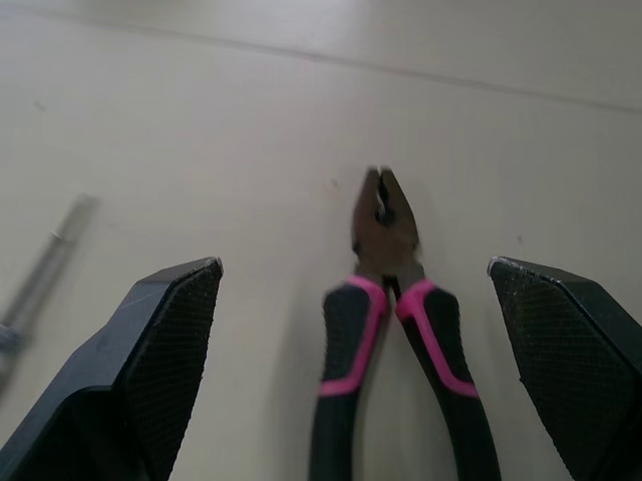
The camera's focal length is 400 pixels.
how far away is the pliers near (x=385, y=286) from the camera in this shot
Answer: 5.8 inches
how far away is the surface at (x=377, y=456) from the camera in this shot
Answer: 4.9 inches
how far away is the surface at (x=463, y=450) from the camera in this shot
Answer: 4.4 inches
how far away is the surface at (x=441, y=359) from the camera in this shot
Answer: 4.9 inches
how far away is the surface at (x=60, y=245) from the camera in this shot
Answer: 6.0 inches
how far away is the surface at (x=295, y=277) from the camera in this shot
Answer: 6.1 inches
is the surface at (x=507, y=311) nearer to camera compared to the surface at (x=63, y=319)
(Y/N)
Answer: Y
